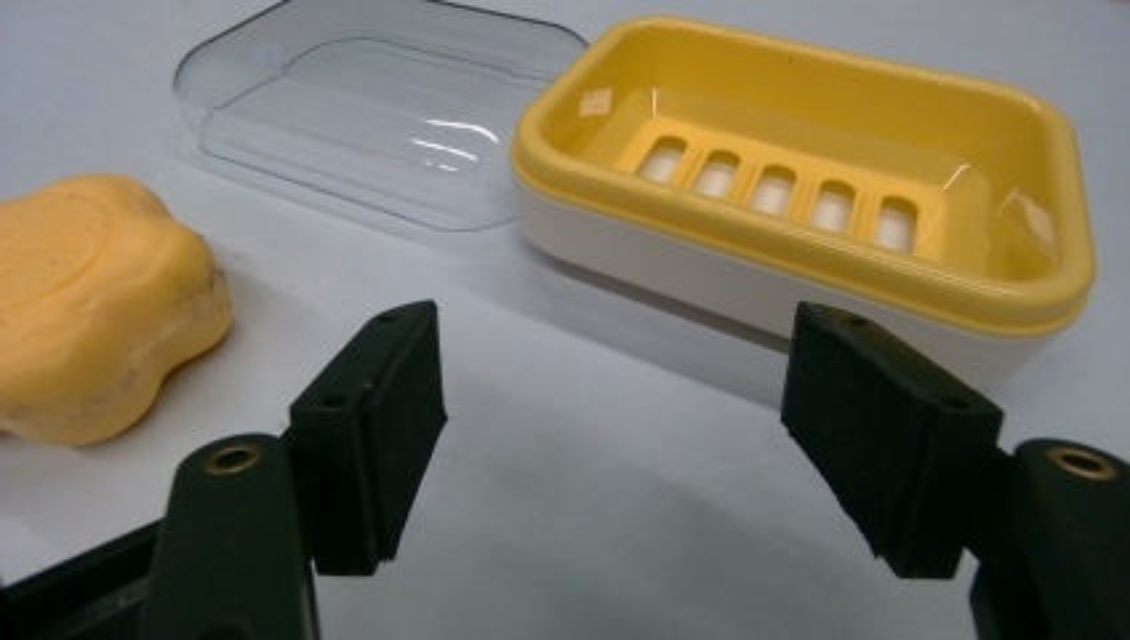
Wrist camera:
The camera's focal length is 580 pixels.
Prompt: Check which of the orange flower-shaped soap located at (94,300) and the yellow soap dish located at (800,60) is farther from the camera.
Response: the yellow soap dish

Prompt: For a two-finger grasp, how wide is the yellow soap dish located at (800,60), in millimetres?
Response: approx. 126 millimetres

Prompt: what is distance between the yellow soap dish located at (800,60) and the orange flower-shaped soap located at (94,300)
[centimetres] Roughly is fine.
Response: approx. 19 centimetres

